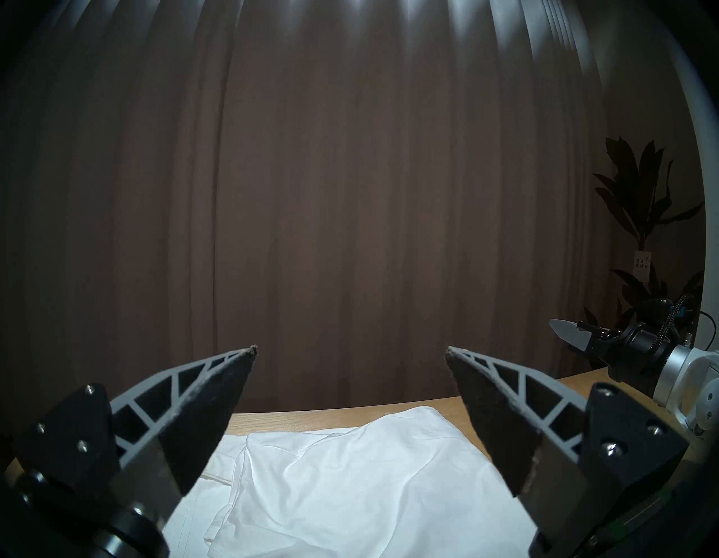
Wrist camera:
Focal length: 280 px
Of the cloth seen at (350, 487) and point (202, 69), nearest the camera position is the cloth seen at (350, 487).
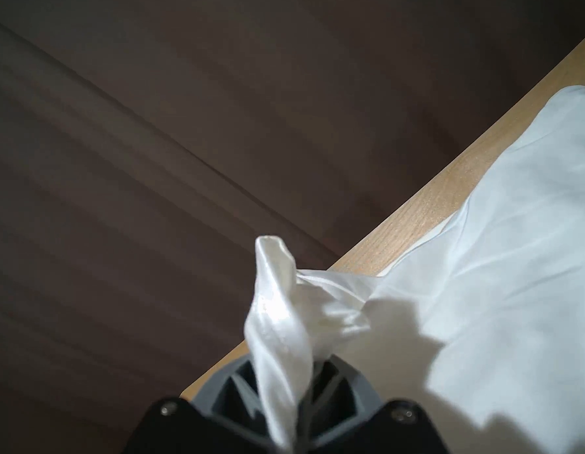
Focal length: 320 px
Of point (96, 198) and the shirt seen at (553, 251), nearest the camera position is the shirt seen at (553, 251).
